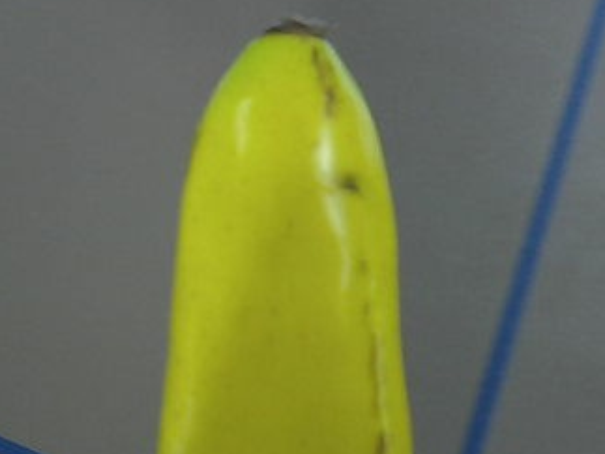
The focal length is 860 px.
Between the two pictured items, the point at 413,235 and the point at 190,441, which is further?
the point at 413,235

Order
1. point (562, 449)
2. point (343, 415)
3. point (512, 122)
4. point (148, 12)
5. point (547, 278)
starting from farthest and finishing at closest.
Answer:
1. point (148, 12)
2. point (512, 122)
3. point (547, 278)
4. point (562, 449)
5. point (343, 415)

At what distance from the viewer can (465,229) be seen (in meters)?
0.50

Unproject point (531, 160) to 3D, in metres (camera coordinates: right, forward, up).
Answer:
(0.129, 0.506, 0.037)

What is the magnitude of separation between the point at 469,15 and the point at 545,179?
0.11 metres

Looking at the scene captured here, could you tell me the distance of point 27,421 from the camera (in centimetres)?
48.3

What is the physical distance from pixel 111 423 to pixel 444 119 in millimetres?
261

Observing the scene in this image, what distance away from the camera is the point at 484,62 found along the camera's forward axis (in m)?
0.53

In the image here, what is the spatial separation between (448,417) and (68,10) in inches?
14.05

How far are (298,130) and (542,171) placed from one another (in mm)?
379

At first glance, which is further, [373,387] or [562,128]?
[562,128]

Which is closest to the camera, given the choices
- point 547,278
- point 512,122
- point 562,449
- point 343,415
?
point 343,415

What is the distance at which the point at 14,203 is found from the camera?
530 mm

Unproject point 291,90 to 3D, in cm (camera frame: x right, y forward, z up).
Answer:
(-0.2, 15.4, 2.4)

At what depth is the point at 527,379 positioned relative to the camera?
466mm

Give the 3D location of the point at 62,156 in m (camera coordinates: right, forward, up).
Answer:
(-0.152, 0.537, 0.045)

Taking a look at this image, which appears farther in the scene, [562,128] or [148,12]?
[148,12]

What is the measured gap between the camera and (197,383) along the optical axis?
14.5 centimetres

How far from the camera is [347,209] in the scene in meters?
0.14

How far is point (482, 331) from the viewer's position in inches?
18.76

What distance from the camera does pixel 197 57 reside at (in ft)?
1.81

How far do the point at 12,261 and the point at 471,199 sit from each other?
27.6 centimetres

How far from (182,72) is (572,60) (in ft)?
0.77
